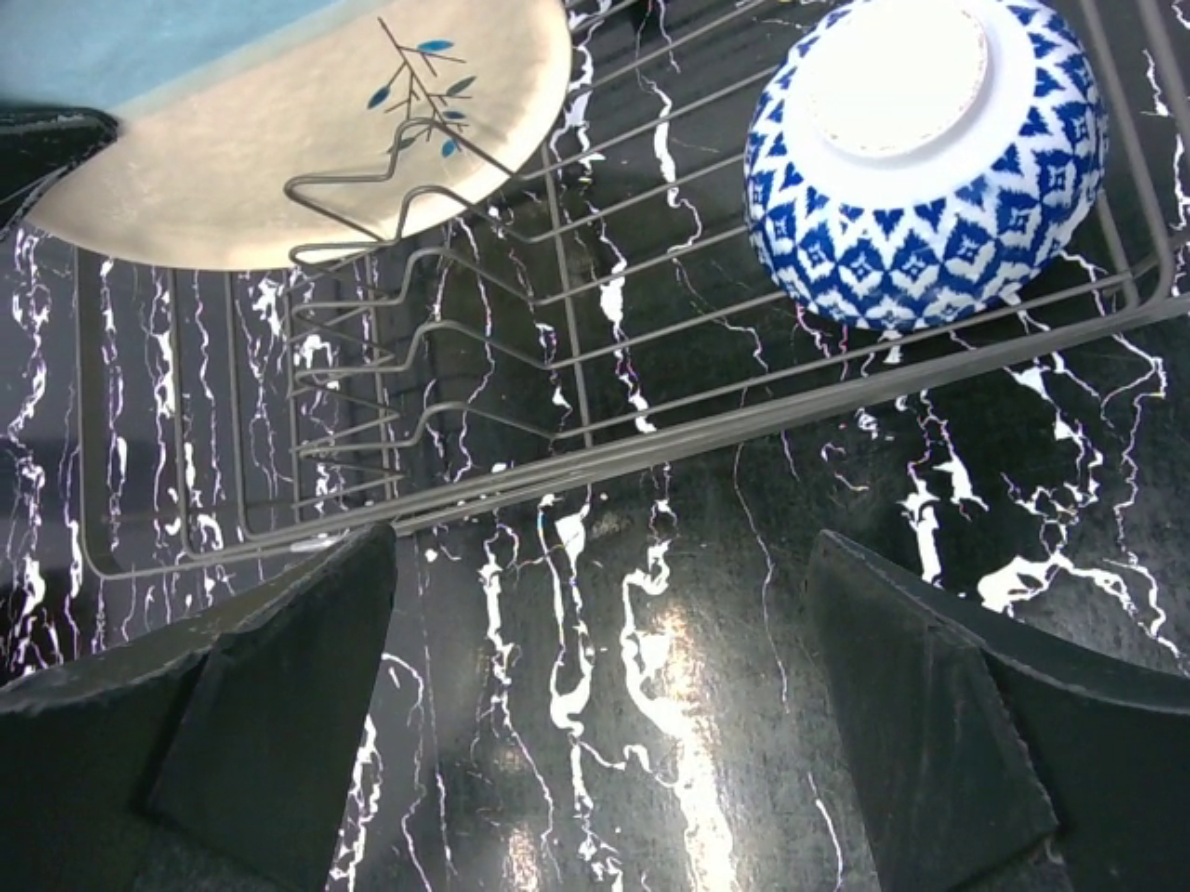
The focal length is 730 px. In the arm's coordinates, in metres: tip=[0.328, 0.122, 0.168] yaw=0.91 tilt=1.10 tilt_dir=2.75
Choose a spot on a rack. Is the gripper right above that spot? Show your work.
Rack: pixel (527, 352)
Going straight down, the gripper lands at: (783, 558)
Gap right in the image ≈ -0.115 m
Gap up in the image ≈ 0.099 m
Image right, in the arm's axes = (cos(yaw), sin(yaw)) = (cos(0.91), sin(0.91)) = (0.614, 0.790)
Image up, in the arm's axes = (-sin(yaw), cos(yaw)) = (-0.790, 0.614)
Move = gap right × image right + gap up × image up = -0.115 × (0.614, 0.790) + 0.099 × (-0.790, 0.614) = (-0.149, -0.030) m
Goal = tip + move = (0.328, 0.122) + (-0.149, -0.030) = (0.179, 0.092) m
Distance to move = √((-0.149)² + (-0.030)²) = 0.152 m
Lined up (within 0.02 m)? 0.152 ≥ 0.02, so no
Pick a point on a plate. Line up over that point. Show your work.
Plate: pixel (233, 101)
Going straight down, the gripper lands at: (783, 558)
Gap right in the image ≈ -0.143 m
Gap up in the image ≈ 0.155 m
Image right, in the arm's axes = (cos(yaw), sin(yaw)) = (cos(0.91), sin(0.91)) = (0.614, 0.790)
Image up, in the arm's axes = (-sin(yaw), cos(yaw)) = (-0.790, 0.614)
Move = gap right × image right + gap up × image up = -0.143 × (0.614, 0.790) + 0.155 × (-0.790, 0.614) = (-0.210, -0.018) m
Goal = tip + move = (0.328, 0.122) + (-0.210, -0.018) = (0.118, 0.104) m
Distance to move = √((-0.210)² + (-0.018)²) = 0.211 m
Already lined up (within 0.02 m)? 0.211 ≥ 0.02, so no
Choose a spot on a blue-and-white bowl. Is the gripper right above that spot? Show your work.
Blue-and-white bowl: pixel (926, 157)
Going straight down, the gripper lands at: (783, 558)
Gap right in the image ≈ 0.066 m
Gap up in the image ≈ 0.102 m
Image right, in the arm's axes = (cos(yaw), sin(yaw)) = (cos(0.91), sin(0.91)) = (0.614, 0.790)
Image up, in the arm's axes = (-sin(yaw), cos(yaw)) = (-0.790, 0.614)
Move = gap right × image right + gap up × image up = 0.066 × (0.614, 0.790) + 0.102 × (-0.790, 0.614) = (-0.040, 0.115) m
Goal = tip + move = (0.328, 0.122) + (-0.040, 0.115) = (0.288, 0.237) m
Distance to move = √((-0.040)² + 0.115²) = 0.122 m
Lined up (within 0.02 m)? 0.122 ≥ 0.02, so no
